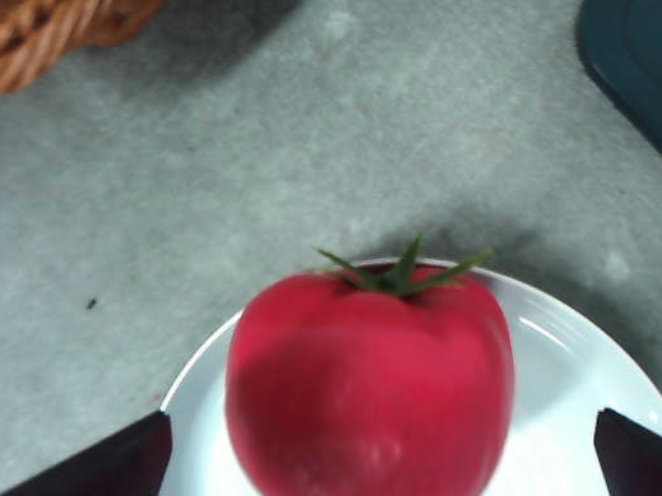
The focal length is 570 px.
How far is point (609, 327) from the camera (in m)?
0.19
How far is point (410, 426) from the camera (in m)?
0.12
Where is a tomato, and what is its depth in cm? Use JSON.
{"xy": [367, 397], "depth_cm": 12.1}
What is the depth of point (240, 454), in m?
0.13
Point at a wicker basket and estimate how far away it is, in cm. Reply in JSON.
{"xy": [22, 27], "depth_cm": 14.0}
